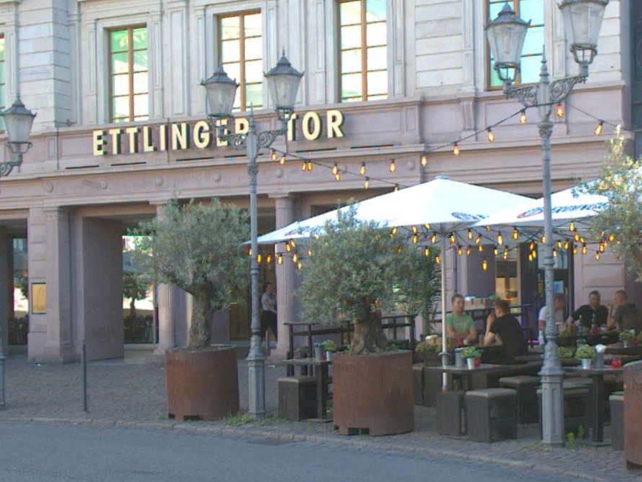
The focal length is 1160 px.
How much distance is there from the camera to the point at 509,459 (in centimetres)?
1096

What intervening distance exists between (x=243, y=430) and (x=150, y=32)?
13.8m

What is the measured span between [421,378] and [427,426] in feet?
8.78

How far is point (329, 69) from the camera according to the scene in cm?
2400

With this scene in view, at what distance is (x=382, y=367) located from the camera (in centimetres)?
1327

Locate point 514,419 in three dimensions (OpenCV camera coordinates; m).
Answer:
(2.08, 1.82, 12.32)

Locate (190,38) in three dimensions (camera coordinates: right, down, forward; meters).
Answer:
(-2.79, -4.15, 25.58)

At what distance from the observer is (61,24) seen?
87.9 feet

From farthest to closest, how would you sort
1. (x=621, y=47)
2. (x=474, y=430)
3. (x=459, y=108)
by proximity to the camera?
(x=459, y=108)
(x=621, y=47)
(x=474, y=430)

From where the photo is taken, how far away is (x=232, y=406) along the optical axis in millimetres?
15530

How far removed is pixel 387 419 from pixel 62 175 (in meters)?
14.7

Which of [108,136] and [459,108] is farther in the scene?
[108,136]

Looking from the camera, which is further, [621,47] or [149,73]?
[149,73]

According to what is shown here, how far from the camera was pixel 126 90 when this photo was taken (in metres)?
27.4

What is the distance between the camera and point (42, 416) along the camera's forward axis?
16.7 m

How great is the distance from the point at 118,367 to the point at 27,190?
519 centimetres

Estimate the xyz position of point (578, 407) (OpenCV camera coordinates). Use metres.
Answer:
(2.76, 1.70, 12.24)

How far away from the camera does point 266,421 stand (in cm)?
1474

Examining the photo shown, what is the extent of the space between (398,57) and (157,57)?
19.0 ft

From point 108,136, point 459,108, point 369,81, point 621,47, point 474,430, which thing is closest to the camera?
point 474,430

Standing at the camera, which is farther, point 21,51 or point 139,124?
point 21,51

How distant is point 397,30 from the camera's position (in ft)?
76.4

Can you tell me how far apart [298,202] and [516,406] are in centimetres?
1197
